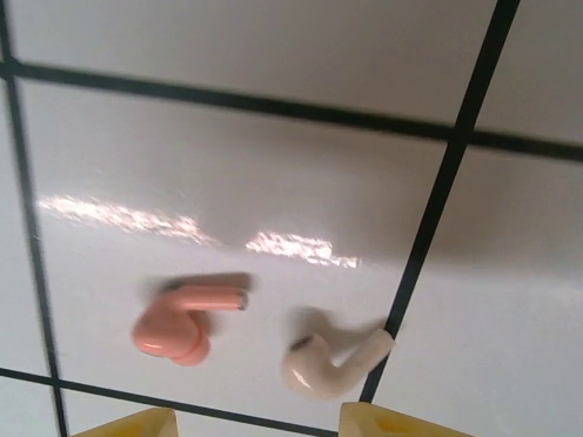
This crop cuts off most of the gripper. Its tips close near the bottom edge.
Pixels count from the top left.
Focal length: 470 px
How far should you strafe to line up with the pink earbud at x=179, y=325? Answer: left by 2.0 cm
